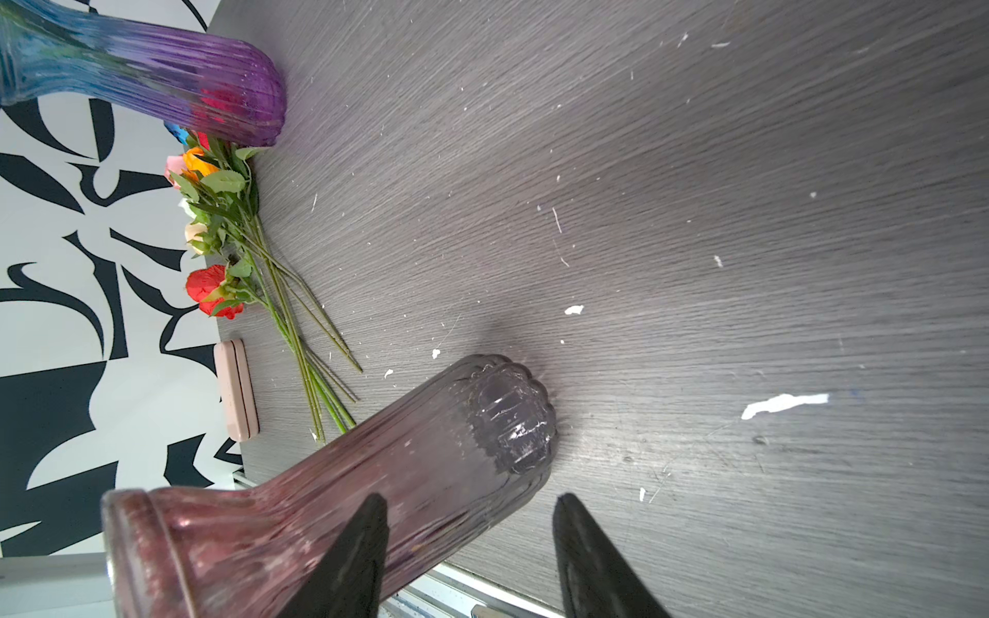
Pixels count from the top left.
> The empty maroon vase at [374, 464]: how far in front of the fingers, along the direction the hand points?
A) 0.105m
B) 0.178m
C) 0.062m
C)
> If I wanted my jaws lined up with the empty maroon vase at [374, 464], how far would I slide sideways?
A) left by 0.054m
B) right by 0.054m
A)
